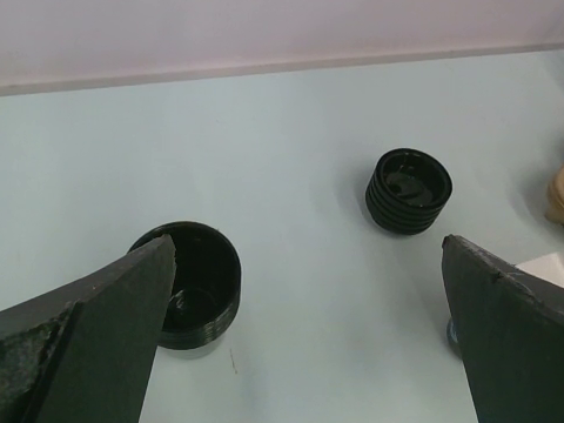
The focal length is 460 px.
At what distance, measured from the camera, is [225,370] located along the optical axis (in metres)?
0.450

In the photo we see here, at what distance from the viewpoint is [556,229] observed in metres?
0.569

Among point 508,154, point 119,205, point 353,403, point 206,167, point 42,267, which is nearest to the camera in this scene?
point 353,403

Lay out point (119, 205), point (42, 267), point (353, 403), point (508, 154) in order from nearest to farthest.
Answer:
point (353, 403), point (42, 267), point (119, 205), point (508, 154)

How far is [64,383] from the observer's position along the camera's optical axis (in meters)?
0.088

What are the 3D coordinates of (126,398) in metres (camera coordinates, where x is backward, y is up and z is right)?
(-0.115, -0.045, -0.038)

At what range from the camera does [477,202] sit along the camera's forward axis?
1.906ft

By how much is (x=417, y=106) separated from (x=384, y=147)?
0.103 meters

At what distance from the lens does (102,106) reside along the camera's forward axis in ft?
2.002

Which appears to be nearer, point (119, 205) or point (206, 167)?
point (119, 205)

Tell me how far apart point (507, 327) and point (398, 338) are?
0.404 metres

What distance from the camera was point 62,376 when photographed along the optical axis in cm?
8.7

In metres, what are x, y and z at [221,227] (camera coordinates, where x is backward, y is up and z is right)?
(-0.530, -0.018, -0.068)

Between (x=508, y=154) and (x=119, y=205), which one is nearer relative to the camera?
(x=119, y=205)

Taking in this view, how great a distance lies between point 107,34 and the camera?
1.936 ft

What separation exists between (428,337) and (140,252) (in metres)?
0.421

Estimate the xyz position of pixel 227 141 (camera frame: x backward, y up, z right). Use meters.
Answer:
(-0.597, 0.091, -0.070)

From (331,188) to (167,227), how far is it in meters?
0.255

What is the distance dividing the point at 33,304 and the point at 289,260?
42.6 centimetres

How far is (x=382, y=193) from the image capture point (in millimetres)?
503

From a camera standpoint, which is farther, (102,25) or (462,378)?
(102,25)

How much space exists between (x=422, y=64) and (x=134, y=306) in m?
0.701

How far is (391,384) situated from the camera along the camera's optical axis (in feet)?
1.494
